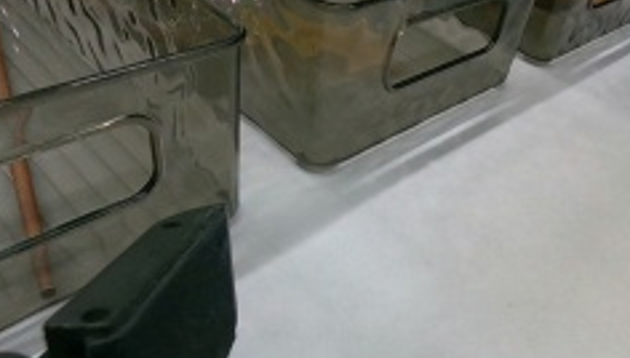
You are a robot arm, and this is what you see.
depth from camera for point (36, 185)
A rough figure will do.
That's 229mm.

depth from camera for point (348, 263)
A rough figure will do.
That's 215mm.

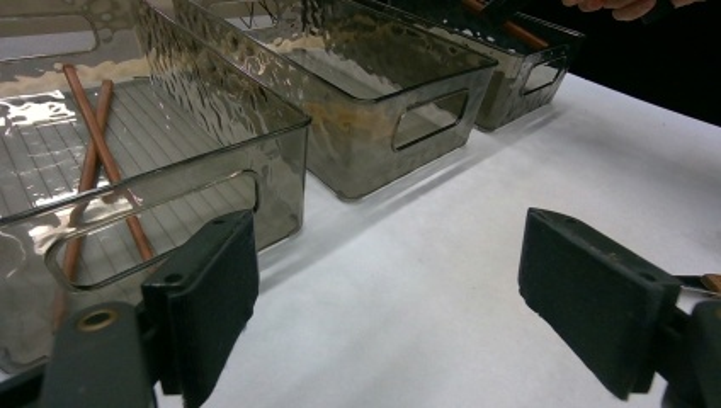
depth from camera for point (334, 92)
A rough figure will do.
That's 214mm.

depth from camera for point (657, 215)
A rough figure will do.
That's 291mm.

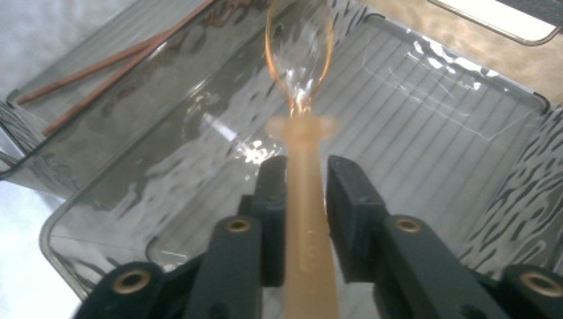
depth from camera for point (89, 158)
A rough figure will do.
That's 150mm.

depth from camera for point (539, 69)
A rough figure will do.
That's 191mm.

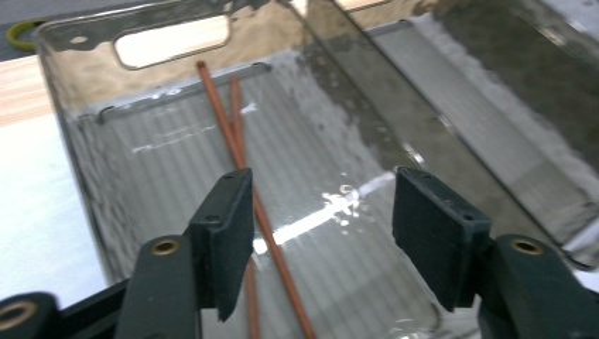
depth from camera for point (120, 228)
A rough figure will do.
That's 160mm.

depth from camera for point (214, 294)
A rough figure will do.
That's 72mm.

